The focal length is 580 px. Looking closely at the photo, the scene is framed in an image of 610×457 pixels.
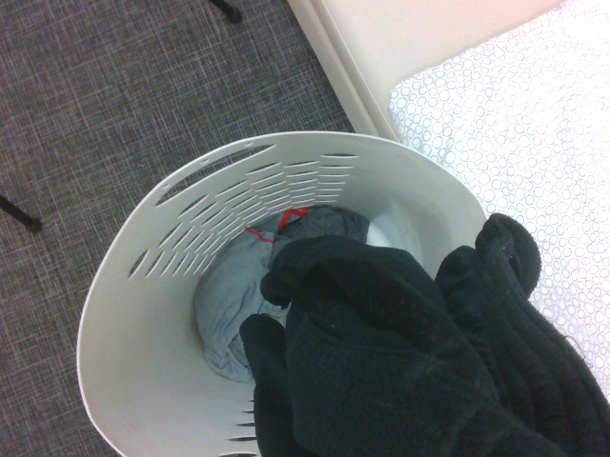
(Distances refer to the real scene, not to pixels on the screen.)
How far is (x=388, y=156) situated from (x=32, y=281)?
35.49 inches

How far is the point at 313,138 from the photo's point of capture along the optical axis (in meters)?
0.651

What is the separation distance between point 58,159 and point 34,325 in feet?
1.181

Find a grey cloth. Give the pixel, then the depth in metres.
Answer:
[238,295], 1.053 metres

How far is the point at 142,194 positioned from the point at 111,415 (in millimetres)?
666

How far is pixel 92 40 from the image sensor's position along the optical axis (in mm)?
1272

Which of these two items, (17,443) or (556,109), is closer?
(556,109)

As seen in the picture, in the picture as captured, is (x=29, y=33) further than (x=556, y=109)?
Yes

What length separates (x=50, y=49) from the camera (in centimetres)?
127.5

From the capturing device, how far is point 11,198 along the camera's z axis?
4.139 feet

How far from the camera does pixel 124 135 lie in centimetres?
126.1

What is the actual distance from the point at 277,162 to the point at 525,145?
34.6 centimetres

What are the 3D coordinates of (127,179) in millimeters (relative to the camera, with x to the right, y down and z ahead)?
(-388, -94, 1255)

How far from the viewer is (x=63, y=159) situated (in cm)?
126.4

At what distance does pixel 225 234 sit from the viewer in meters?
1.007

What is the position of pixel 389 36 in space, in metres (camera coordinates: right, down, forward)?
(0.123, -0.278, 0.865)

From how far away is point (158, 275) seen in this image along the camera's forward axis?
2.693 feet
